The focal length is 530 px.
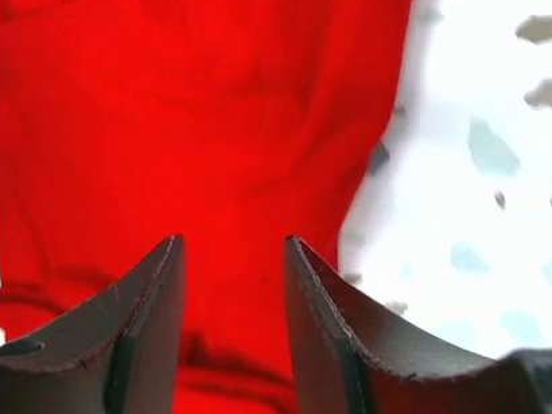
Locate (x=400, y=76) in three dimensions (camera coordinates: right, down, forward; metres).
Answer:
(0.042, -0.045, 0.183)

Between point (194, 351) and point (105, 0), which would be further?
point (194, 351)

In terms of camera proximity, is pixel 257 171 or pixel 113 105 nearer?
pixel 257 171

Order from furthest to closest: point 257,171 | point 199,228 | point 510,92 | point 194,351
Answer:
point 194,351, point 199,228, point 257,171, point 510,92

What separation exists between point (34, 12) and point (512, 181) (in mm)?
209

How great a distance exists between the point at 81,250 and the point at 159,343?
0.607 ft

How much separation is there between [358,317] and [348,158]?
0.108 metres

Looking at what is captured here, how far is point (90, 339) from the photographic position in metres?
0.077

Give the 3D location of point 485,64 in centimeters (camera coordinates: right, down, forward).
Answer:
(6.7, -4.6, 17.2)

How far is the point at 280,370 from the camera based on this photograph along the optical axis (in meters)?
0.234

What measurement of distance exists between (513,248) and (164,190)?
0.459ft

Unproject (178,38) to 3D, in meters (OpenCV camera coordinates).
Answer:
(-0.039, -0.067, 0.205)

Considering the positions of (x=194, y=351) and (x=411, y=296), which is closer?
(x=411, y=296)

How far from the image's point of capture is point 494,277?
7.70 inches

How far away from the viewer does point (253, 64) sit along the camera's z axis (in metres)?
0.191

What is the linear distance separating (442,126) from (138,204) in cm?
13.6

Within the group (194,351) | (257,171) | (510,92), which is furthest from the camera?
(194,351)

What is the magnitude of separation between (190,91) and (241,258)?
0.235 ft

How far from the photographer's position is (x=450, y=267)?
201mm

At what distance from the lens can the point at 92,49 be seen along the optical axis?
224 millimetres

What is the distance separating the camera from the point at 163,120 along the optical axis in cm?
22.1

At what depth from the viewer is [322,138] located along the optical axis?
191 millimetres

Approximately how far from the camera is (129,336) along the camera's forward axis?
0.079 meters
